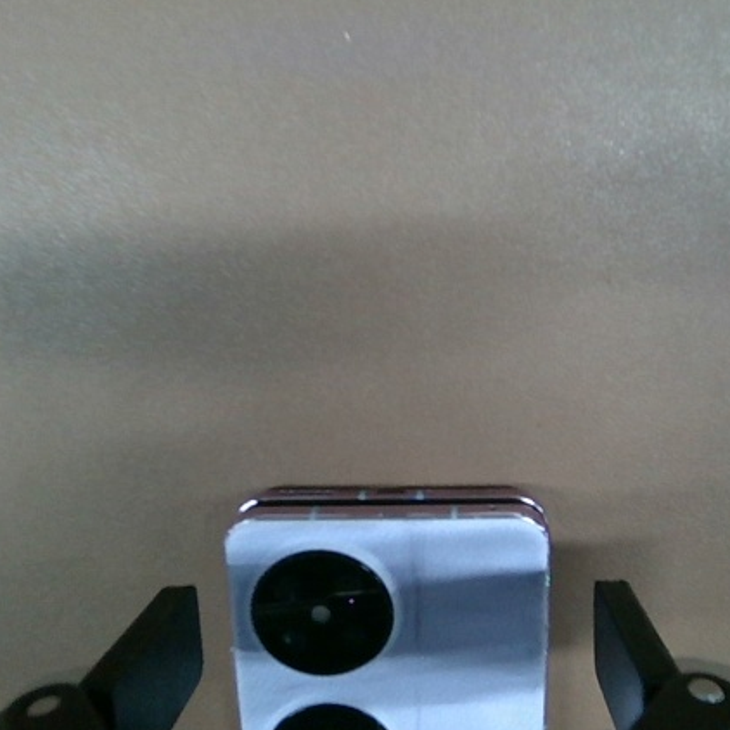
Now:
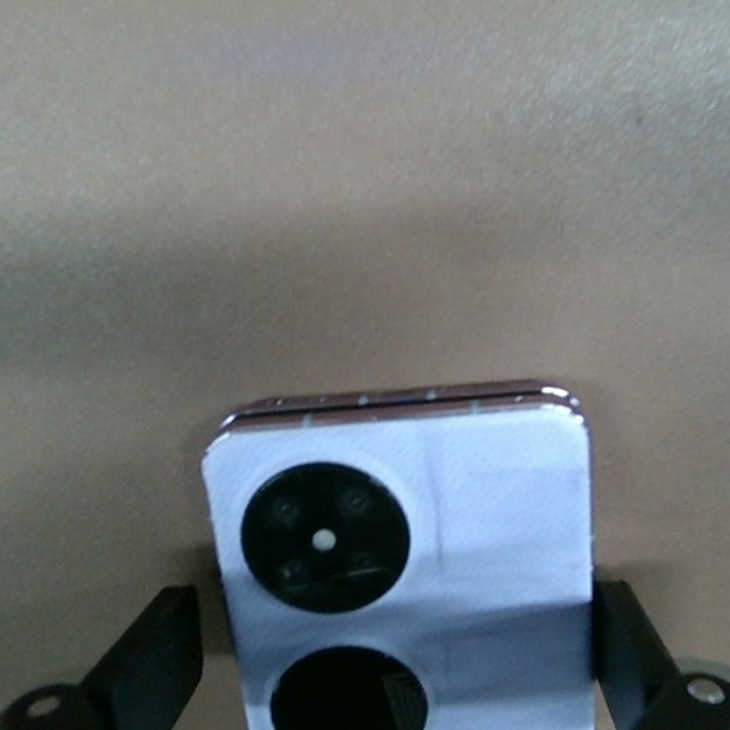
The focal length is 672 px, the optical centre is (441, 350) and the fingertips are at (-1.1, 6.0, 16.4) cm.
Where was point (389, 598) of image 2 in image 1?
[372, 666]
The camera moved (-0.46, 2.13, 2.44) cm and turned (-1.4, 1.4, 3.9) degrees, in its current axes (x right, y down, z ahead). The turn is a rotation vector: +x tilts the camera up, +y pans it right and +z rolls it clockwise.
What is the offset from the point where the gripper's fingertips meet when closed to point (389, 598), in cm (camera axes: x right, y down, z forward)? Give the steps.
In image 1: (372, 666)
Lens distortion: small
Corrected for the turn = (372, 666) rotated by (1.4, -1.4, -3.9) degrees = (377, 651)
Parallax in y = 651 − 598 = 53 px
Pixels from centre = 651 − 350 = 301 px
Depth = (focal length × move down − pixels from centre × move ahead) / parallax = (672 × 2.13 − 301 × 2.44) / 53 = (1431.36 − 734.44) / 53 = 696.92 / 53 = 13.1 cm
Right of the camera = (x − centre x) × depth / focal length = (389 − 441) × 13.1 / 672 = -1.0 cm
Down from the camera = (y − centre y) × depth / focal length = (598 − 350) × 13.1 / 672 = 4.8 cm
From the fingertips = (right, down, depth) − fingertips = (-1.0, 4.8, 13.1) − (-1.1, 6.0, 16.4) = (0.1, -1.2, -3.3) cm
Would closing now pinch that exact spot? maybe
